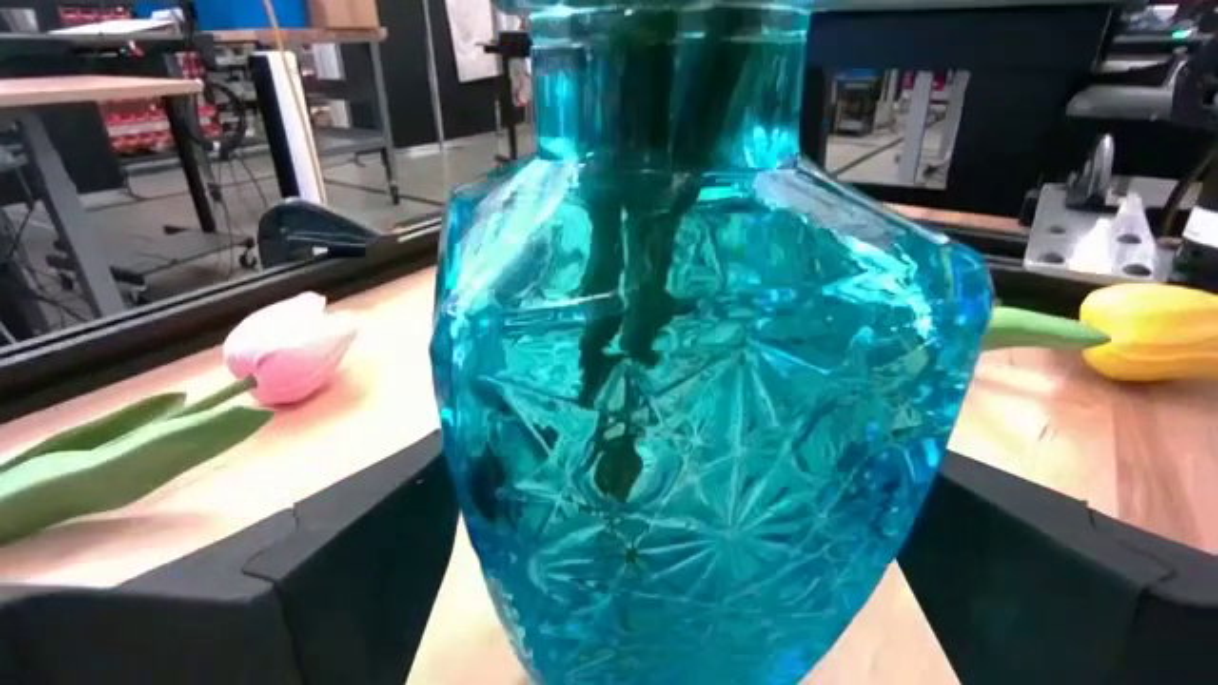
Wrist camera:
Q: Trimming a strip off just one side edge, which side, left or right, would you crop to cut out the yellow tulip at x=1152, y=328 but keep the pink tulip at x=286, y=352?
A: Right.
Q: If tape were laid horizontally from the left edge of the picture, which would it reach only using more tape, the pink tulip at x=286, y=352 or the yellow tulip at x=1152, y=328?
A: The yellow tulip.
